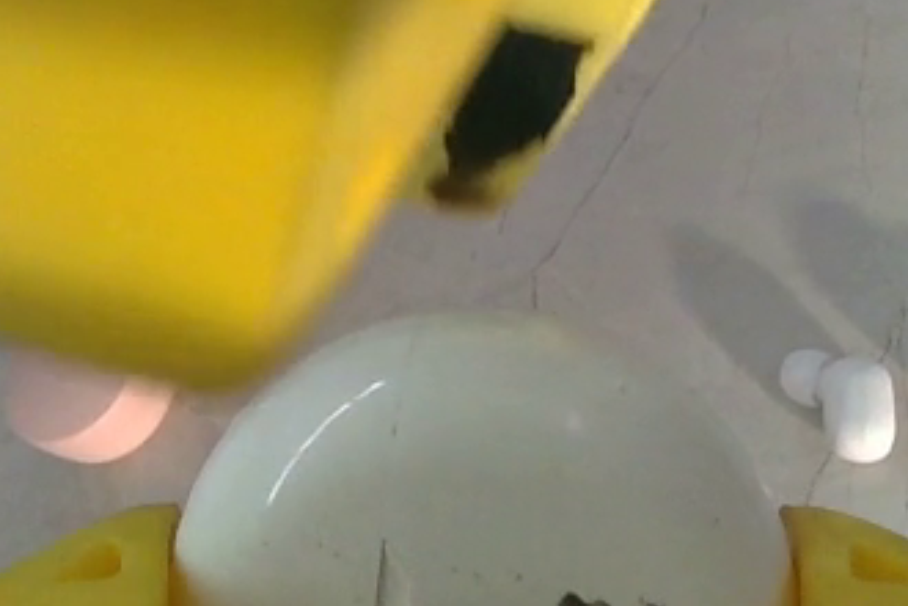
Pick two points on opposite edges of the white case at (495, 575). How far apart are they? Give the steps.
Actual span ≈ 4.4 cm
Endpoints: (174, 575), (788, 575)
Span in the image = 788 - 174 = 614 px
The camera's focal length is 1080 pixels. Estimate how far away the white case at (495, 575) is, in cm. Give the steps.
Distance = focal length × actual span / span in the image = 1080 × 4.4 / 614 = 7.7 cm
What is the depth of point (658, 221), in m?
0.267
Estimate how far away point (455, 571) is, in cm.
7.2
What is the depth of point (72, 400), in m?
0.263
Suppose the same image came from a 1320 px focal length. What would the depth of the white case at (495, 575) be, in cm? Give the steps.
Distance = focal length × actual span / span in the image = 1320 × 4.4 / 614 = 9.5 cm
